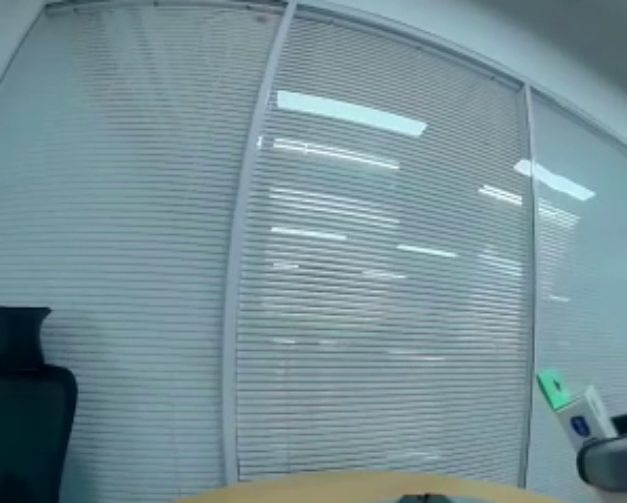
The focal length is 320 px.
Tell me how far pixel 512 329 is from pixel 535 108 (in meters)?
1.15

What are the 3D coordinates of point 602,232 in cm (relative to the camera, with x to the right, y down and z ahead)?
(142.9, -19.6, 121.1)

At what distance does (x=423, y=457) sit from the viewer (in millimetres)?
874

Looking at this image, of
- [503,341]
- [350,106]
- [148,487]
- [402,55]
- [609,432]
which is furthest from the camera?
[402,55]

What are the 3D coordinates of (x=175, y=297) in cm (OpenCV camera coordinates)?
(-40.9, 12.0, 97.1)

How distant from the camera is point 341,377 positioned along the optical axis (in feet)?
3.06

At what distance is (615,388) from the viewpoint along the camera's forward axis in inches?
39.11

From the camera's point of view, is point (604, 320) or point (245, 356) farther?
point (604, 320)

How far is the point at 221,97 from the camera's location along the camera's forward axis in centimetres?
115.3

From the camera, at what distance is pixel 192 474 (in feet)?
2.74

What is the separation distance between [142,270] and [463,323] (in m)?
1.05

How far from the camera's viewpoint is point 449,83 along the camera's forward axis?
1286mm

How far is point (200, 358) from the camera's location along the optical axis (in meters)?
0.93

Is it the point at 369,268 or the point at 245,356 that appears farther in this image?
the point at 369,268

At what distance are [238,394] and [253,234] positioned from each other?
47.2 cm

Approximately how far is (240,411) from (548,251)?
52.60 inches

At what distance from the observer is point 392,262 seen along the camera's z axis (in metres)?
1.05

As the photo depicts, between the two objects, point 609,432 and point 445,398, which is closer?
point 609,432

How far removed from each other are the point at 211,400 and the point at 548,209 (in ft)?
4.95

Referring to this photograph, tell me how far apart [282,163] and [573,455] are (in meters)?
1.71

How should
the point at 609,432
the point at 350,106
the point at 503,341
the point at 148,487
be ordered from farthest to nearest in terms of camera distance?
the point at 350,106 → the point at 503,341 → the point at 148,487 → the point at 609,432

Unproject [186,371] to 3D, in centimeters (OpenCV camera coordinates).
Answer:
(-38.7, 32.6, 91.9)

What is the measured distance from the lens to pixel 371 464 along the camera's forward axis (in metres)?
0.86
